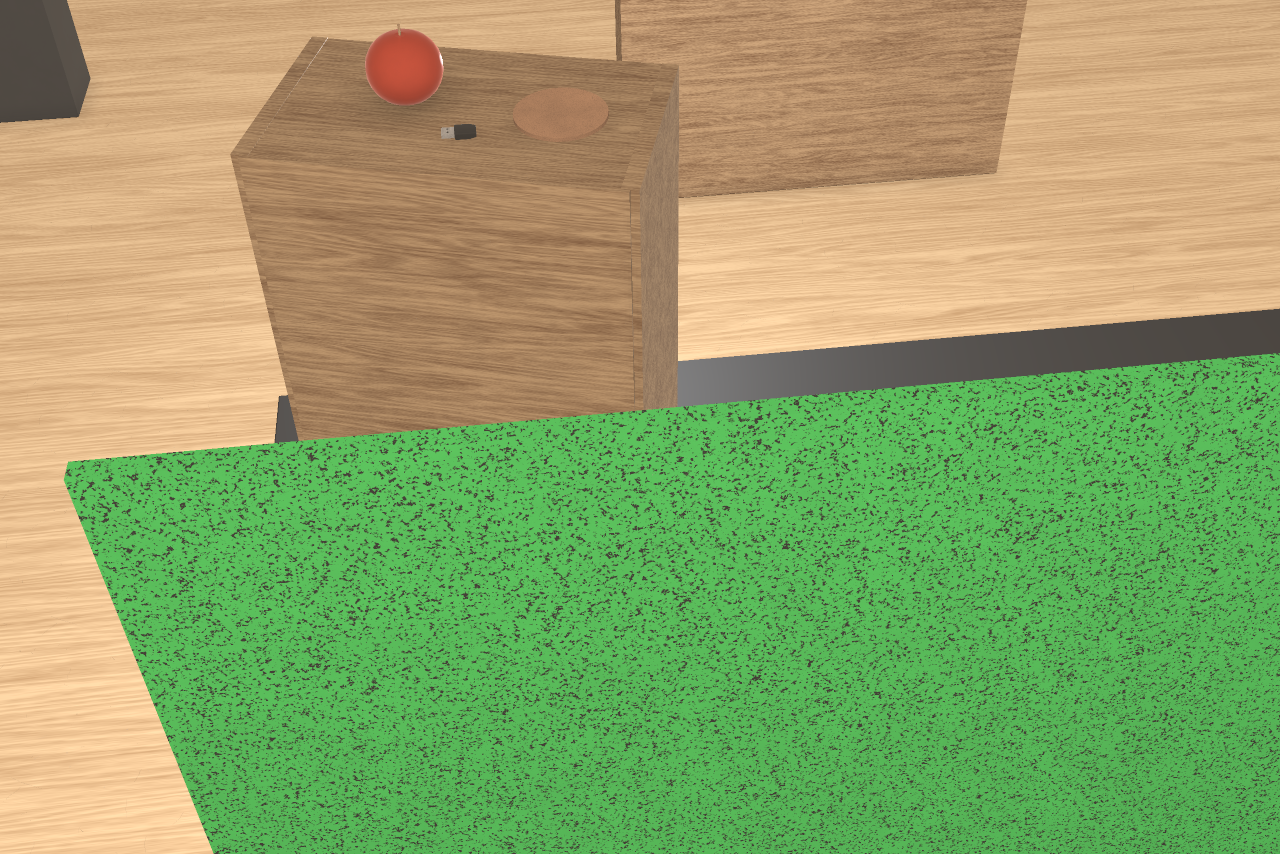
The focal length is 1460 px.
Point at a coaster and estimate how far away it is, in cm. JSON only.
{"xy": [560, 114], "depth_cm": 134.5}
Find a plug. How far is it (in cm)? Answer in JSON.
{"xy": [459, 132], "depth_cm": 131.9}
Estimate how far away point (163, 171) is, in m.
3.584
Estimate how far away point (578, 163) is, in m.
1.292
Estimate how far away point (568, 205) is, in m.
1.279
